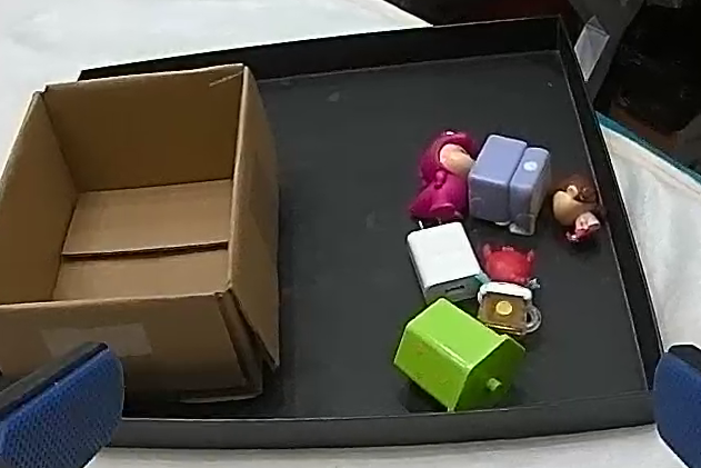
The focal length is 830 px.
The camera is separated from the green cube seen at (451, 357) by 41.7 centimeters.
A grasp on the green cube seen at (451, 357) requires a jaw opening of about 6.6 centimeters.
The estimated distance from the black tray seen at (352, 106) to the green cube seen at (451, 357) is 28.2 centimeters.
Out of the lilac block seen at (488, 186) and the black tray seen at (352, 106), closest to the camera is the lilac block.
distance from the lilac block seen at (488, 186) to the brown cardboard box seen at (130, 226) is roughly 24.8 centimeters
